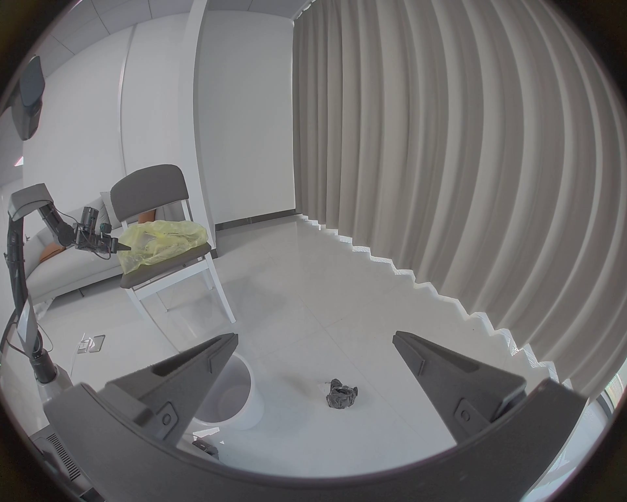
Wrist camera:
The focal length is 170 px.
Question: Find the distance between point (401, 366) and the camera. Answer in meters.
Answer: 0.58 m

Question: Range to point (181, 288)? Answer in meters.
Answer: 1.01 m

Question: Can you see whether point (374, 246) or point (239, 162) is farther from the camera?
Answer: point (239, 162)

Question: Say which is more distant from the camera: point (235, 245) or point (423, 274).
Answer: point (235, 245)

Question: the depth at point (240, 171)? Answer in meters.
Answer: 1.84 m

